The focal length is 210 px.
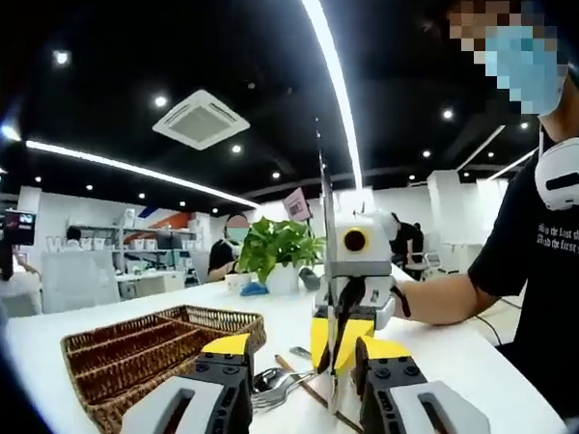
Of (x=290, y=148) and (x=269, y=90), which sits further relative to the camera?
(x=290, y=148)

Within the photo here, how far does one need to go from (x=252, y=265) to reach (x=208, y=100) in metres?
1.877

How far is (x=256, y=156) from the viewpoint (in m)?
3.767

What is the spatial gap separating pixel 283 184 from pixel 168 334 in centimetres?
494.9

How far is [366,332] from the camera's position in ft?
0.394

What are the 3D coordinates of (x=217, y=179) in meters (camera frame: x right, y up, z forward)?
(-1.680, 0.888, 4.519)

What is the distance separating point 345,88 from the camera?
1.995 m

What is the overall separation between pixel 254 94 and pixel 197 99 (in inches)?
28.08

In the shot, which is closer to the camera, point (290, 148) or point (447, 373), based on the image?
point (447, 373)

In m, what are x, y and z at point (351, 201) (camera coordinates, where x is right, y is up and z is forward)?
(1.581, 0.424, 5.048)

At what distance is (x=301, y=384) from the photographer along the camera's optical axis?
183 millimetres

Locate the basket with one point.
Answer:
[147, 350]

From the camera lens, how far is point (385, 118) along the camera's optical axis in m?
2.534

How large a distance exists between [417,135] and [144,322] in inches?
155.07

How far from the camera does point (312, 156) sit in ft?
12.698

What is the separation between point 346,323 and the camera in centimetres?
13.3

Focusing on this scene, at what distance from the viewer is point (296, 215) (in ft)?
7.501

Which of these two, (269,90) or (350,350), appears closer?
(350,350)
